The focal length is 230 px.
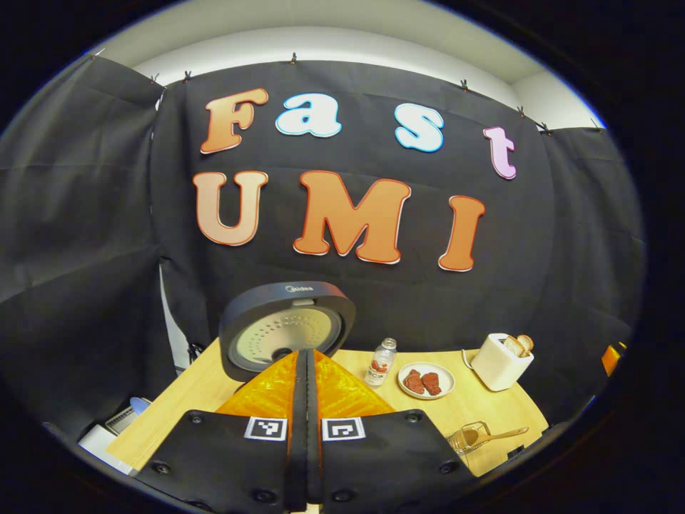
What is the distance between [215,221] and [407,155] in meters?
0.76

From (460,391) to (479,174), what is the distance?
85.5 centimetres

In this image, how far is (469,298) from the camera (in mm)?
803

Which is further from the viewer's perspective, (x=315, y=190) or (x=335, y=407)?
(x=315, y=190)

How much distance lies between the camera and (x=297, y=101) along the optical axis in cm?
64.0

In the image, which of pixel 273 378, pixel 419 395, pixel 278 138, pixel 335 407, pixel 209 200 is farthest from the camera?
pixel 209 200

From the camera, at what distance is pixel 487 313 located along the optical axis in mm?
817

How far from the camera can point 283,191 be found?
720 mm

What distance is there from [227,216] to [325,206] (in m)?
0.36

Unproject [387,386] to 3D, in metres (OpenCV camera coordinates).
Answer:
(0.161, 0.457, 0.605)

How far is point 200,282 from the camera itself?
2.947ft

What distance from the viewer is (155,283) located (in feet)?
2.43

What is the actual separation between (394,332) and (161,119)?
1.45m

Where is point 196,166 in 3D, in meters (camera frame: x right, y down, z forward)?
(-0.552, -0.412, 0.692)

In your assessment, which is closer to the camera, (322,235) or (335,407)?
(335,407)

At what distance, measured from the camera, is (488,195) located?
0.72m

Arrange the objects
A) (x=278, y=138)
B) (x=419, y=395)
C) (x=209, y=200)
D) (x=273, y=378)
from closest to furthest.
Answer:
(x=273, y=378)
(x=419, y=395)
(x=278, y=138)
(x=209, y=200)

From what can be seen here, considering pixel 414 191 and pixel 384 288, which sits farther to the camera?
pixel 384 288

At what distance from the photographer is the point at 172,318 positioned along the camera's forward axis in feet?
2.86

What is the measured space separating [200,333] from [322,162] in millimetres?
1099

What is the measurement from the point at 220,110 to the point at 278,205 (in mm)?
535

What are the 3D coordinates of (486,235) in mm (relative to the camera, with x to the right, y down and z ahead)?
(563, -90, 749)

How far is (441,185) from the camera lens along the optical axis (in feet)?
2.34
